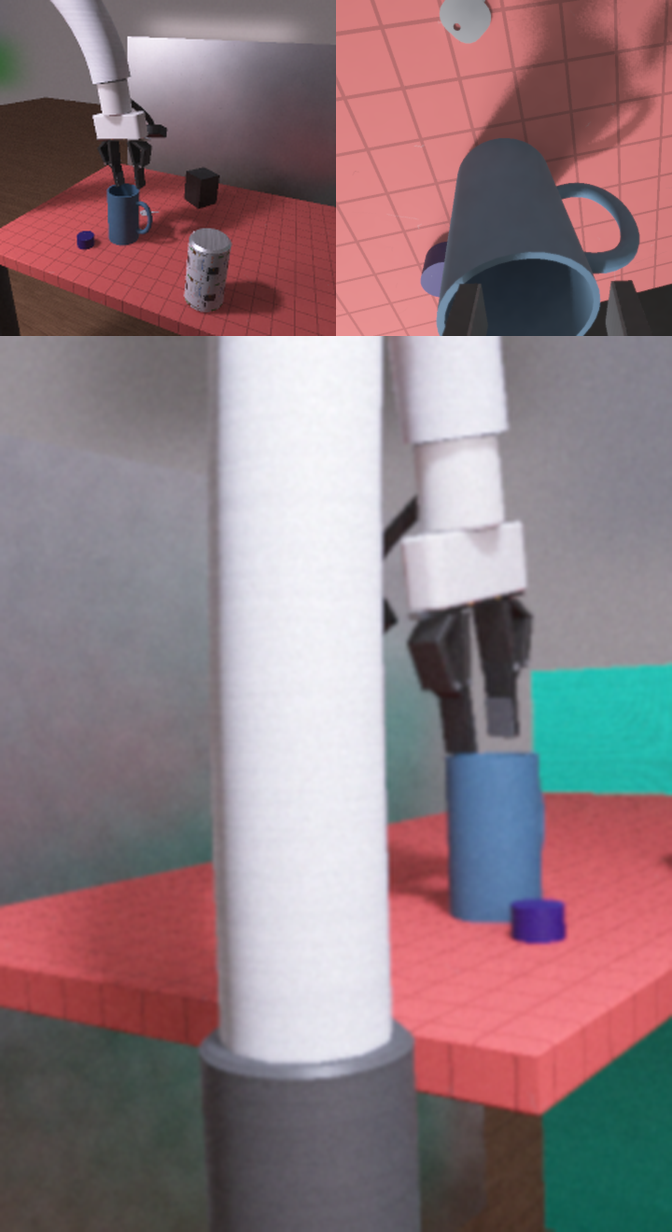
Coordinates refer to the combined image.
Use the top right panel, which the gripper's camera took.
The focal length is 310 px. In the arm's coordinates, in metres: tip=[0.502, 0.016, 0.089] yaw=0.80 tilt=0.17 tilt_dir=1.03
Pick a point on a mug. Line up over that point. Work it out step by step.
Mug: at (522, 226)
Spot straight below the gripper: (516, 165)
Error right in the picture ~ -0.005 m
Error up in the picture ~ 0.020 m, ignoring height (the point only appears below the landing spot because of the viewpoint)
Picture right, in the arm's axes = (cos(yaw), sin(yaw)) = (cos(0.80), sin(0.80)) = (0.697, 0.717)
Picture up, in the arm's axes = (-sin(yaw), cos(yaw)) = (-0.717, 0.697)
Move = error right * picture right + error up * picture up = -0.005 * (0.697, 0.717) + 0.020 * (-0.717, 0.697) = (-0.018, 0.010) m
New position = tip + move = (0.502, 0.016) + (-0.018, 0.010) = (0.484, 0.026) m
Length of the move = sqrt((-0.018)**2 + 0.010**2) = 0.021 m
Lined up to begin with (within 0.02 m)? 0.021 >= 0.02, so no
